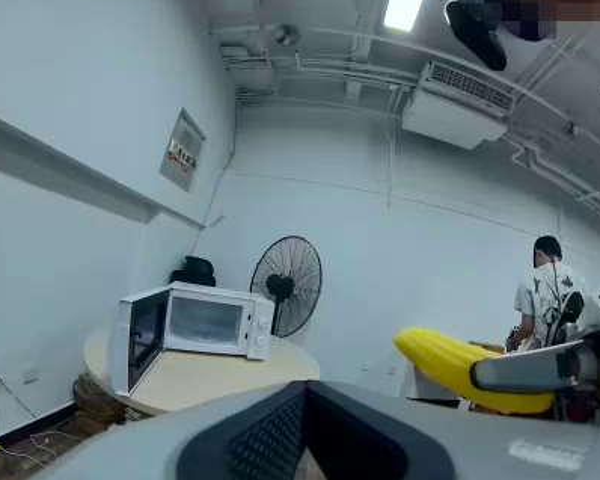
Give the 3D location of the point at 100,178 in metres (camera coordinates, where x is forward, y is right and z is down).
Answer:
(1.076, -1.153, -0.392)

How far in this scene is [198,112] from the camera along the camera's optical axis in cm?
176.7

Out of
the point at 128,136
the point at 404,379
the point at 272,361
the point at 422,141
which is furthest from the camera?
the point at 422,141

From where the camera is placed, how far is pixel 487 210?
2.200 m

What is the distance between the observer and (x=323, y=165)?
2.382m

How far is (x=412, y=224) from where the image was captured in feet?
7.289

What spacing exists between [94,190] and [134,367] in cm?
117.7

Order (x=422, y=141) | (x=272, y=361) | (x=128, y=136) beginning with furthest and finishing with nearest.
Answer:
1. (x=422, y=141)
2. (x=128, y=136)
3. (x=272, y=361)

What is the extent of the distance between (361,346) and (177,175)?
2259mm

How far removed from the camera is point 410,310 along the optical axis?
2.064m

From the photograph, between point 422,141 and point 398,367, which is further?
point 422,141

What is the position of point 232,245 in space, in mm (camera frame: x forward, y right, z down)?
(2276, -684, 46)

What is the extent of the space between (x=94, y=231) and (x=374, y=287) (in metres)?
2.284

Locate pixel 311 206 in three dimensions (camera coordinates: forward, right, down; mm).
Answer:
(2309, 114, -346)

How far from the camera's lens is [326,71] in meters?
2.015

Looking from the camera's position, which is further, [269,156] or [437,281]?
[269,156]

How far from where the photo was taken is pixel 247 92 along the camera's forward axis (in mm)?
2380

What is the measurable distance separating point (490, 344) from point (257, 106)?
3.779m

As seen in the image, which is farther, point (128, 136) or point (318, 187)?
point (318, 187)

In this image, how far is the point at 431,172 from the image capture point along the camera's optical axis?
230.8 centimetres

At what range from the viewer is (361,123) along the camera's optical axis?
7.998 feet

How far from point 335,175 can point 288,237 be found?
1.021 metres

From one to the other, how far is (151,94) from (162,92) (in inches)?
4.28
